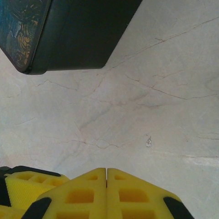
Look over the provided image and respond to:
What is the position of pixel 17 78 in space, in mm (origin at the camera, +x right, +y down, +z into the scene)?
(-158, -53, 300)

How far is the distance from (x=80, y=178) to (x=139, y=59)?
120mm

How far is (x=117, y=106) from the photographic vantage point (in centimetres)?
18.8

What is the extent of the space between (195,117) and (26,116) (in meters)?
0.268

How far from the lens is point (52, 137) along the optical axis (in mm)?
271

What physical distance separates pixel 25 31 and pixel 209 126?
0.147m

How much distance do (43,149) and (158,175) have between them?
0.639ft

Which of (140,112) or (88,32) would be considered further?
(140,112)

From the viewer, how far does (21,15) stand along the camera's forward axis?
112 mm

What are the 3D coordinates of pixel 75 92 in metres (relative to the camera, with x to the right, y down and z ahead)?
(-0.041, -0.021, 0.220)

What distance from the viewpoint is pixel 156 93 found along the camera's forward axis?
0.523 ft

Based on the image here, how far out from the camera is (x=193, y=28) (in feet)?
0.436

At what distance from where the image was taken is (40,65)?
12.2 centimetres

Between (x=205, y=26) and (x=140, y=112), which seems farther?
(x=140, y=112)

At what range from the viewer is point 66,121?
24.3 centimetres

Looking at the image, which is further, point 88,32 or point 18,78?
point 18,78

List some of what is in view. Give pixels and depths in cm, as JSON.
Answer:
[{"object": "dark night-sky box", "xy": [73, 32], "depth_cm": 12.2}]

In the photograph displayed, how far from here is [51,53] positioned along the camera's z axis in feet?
0.395
